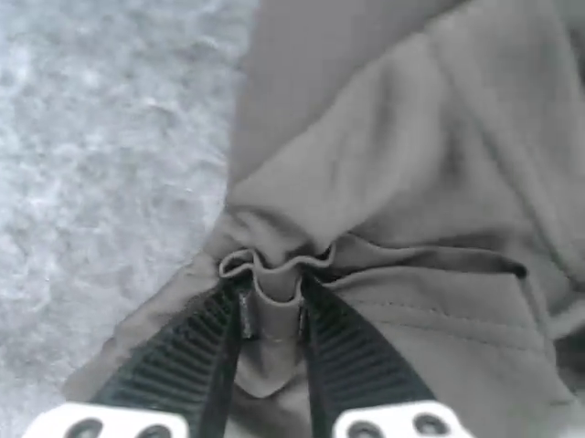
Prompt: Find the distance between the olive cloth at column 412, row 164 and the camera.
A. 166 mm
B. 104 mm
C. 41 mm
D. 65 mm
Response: B

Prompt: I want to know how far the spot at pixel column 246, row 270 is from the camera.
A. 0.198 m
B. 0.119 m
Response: B

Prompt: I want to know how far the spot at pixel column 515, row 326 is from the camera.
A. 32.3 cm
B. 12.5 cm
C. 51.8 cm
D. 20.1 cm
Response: B

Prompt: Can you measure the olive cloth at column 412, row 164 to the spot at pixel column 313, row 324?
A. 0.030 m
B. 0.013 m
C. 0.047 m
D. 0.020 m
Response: C

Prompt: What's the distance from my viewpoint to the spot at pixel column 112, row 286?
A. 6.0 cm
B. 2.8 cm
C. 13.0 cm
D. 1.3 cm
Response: C

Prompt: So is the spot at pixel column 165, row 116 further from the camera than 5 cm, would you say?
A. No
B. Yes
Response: B

